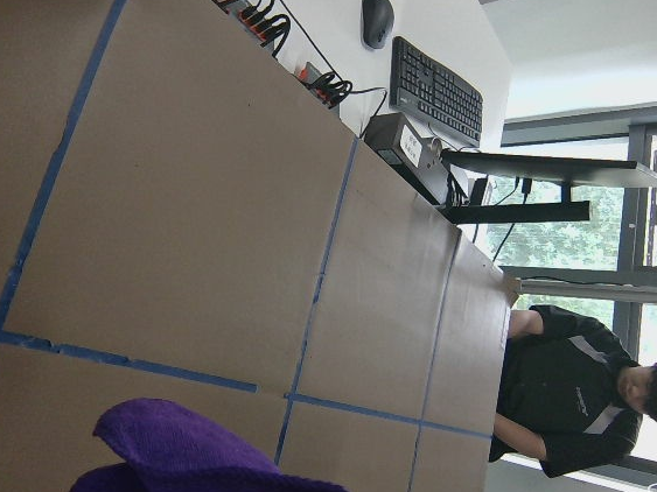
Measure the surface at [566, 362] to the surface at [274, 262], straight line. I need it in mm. ~1249 millimeters
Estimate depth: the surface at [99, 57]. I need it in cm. ~50.1 centimeters
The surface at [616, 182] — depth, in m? ~0.974 meters
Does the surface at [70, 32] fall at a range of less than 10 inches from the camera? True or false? False
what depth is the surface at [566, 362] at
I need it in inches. ~63.8 inches
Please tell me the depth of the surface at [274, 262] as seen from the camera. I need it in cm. ~69.8 centimeters
